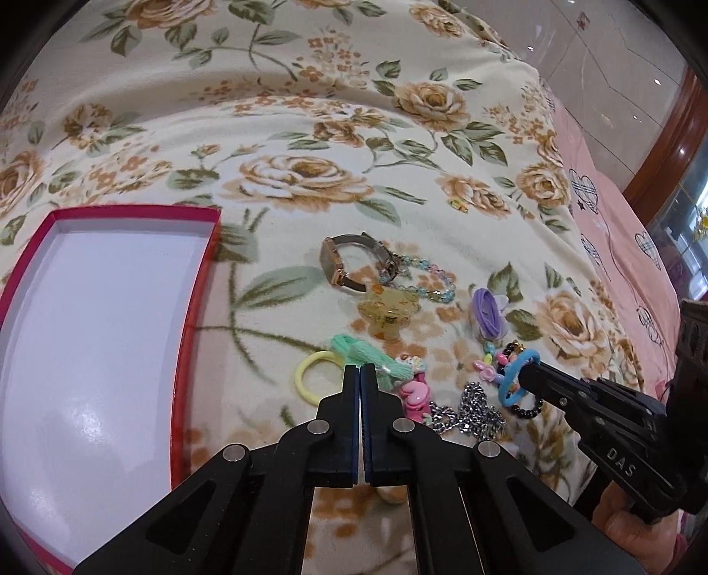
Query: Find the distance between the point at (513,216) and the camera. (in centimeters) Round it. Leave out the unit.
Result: 41
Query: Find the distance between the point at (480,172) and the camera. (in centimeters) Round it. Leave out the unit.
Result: 49
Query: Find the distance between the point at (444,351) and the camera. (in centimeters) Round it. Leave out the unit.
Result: 20
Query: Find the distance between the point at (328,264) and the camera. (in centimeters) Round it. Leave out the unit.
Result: 21
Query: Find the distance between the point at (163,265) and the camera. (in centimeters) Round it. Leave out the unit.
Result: 18
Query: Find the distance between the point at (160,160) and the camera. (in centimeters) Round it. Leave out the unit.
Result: 24
